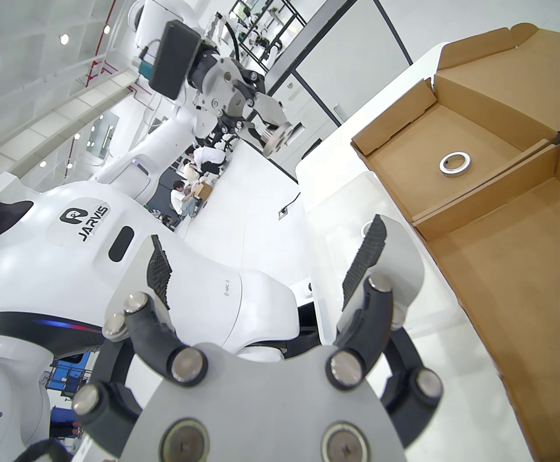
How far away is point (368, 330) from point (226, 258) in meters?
2.818

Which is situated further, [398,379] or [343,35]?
[343,35]

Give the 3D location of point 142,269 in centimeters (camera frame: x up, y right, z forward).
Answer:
(-2.0, -5.4, 9.0)

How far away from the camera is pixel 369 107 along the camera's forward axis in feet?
2.195

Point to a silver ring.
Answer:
[455, 162]

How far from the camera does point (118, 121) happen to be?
17.248 ft

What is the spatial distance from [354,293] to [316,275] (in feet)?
1.169

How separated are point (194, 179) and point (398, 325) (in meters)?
4.449

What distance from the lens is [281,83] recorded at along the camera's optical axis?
2.763 feet

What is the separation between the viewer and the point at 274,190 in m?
2.590

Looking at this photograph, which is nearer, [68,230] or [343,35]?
[68,230]

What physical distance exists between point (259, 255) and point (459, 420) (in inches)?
79.04

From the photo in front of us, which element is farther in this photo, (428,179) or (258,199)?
(258,199)

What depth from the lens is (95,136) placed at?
519.3 cm

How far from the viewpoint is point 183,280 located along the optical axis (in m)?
0.414

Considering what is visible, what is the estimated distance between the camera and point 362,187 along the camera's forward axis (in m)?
0.464

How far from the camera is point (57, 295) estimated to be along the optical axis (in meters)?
0.266

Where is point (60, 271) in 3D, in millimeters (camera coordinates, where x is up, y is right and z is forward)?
(-64, -276, 271)
